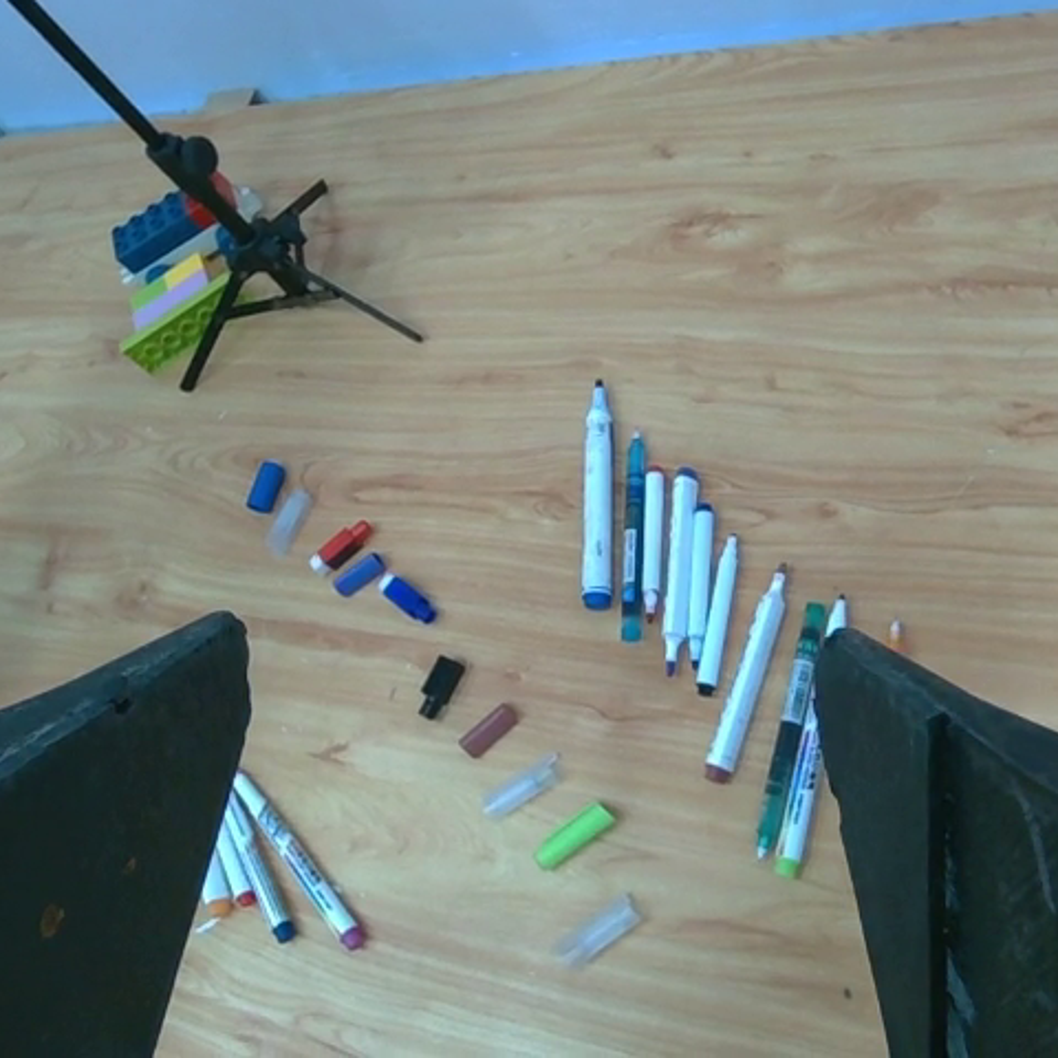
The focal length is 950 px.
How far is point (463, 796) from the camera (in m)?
0.482
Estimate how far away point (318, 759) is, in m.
0.519
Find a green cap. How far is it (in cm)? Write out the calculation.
Position in the image: (594, 821)
Endpoints: (538, 861), (608, 810)
Apparent size = √((608 − 538)² + (861 − 810)²) = 87 px
Physical size ≈ 4.1 cm
Distance = focal length × physical size ÷ apparent size = 950 × 4.1 ÷ 87 = 44.8 cm
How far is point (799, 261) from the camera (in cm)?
54.5
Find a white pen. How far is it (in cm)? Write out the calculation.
Position in the image: (737, 715)
Endpoints: (714, 782), (785, 568)
Apparent size = √((785 − 714)² + (782 − 568)²) = 225 px
Physical size ≈ 10.9 cm
Distance = focal length × physical size ÷ apparent size = 950 × 10.9 ÷ 225 = 46.0 cm
